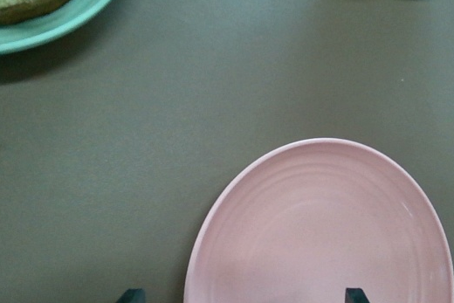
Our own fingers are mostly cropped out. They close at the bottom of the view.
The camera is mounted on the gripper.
In the end effector frame, what up/down move lines me up with the pink plate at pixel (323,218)? I need it in mm. Up 19 millimetres.
What's the approach distance from the fingertips to the pink plate? I need it in mm. 80 millimetres.
Which way should the end effector shift to line up with the pink plate, left or right? Right.
